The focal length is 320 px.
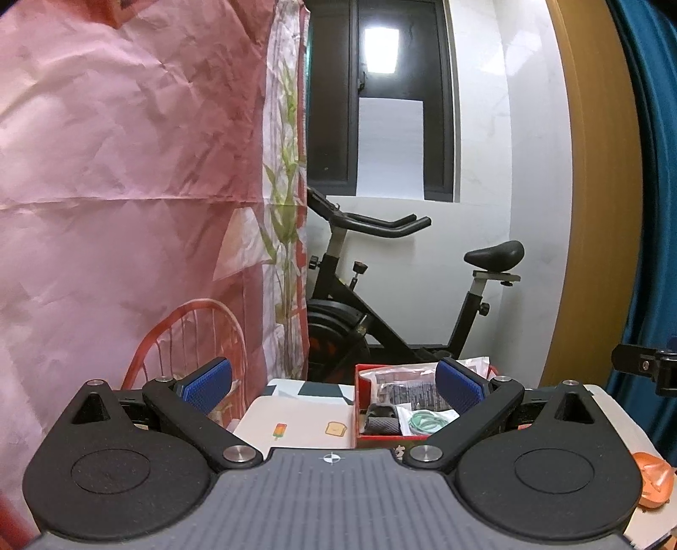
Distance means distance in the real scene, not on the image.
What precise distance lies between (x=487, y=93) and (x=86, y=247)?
1825 millimetres

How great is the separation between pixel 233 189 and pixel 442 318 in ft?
3.934

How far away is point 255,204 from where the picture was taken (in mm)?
627

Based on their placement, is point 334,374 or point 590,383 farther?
point 334,374

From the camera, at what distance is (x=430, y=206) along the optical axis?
1.375 metres

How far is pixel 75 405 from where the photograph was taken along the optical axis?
6.9 centimetres

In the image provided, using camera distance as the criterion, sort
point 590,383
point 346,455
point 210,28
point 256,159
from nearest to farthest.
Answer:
point 346,455, point 210,28, point 256,159, point 590,383

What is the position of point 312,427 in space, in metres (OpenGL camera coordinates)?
(-0.047, -0.284, -0.602)

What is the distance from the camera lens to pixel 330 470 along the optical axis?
0.056m

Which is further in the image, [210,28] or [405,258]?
[405,258]

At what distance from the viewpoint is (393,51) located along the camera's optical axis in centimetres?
157.2

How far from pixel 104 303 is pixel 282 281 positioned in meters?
0.554

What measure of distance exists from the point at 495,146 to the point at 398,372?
4.471 feet

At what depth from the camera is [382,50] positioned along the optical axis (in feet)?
5.197

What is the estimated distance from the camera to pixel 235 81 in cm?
45.2

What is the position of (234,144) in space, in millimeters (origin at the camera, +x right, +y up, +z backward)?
(-180, 256, -510)

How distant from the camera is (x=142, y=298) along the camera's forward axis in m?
0.321

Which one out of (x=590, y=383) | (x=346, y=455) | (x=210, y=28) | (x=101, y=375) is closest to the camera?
(x=346, y=455)

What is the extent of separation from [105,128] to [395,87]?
1.852 m

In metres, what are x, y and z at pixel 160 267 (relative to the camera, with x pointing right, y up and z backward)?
(-0.216, 0.025, -0.352)

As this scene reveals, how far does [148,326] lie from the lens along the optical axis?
1.094 feet

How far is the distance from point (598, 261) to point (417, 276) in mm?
835
